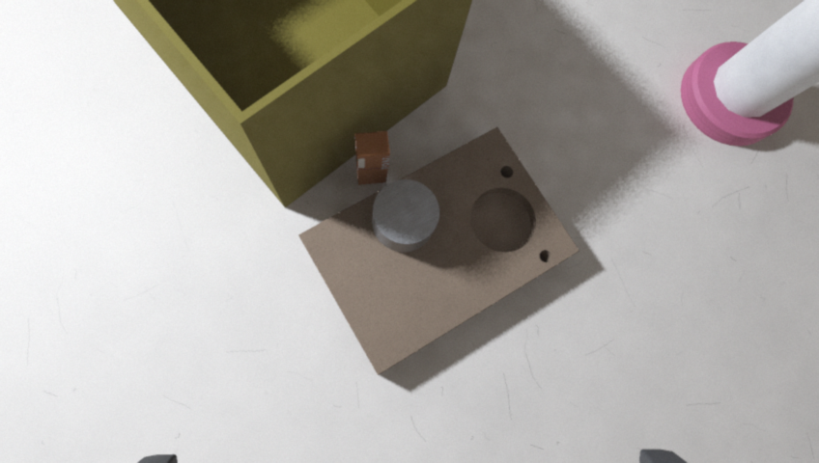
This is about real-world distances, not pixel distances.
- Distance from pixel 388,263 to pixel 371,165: 0.072 m
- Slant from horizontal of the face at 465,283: 0°
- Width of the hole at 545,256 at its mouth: 0.010 m
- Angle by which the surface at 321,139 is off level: 90°
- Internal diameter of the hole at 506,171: 0.010 m
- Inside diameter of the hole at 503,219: 0.050 m
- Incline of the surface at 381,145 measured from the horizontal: 0°
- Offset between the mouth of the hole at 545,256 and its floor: 0.017 m
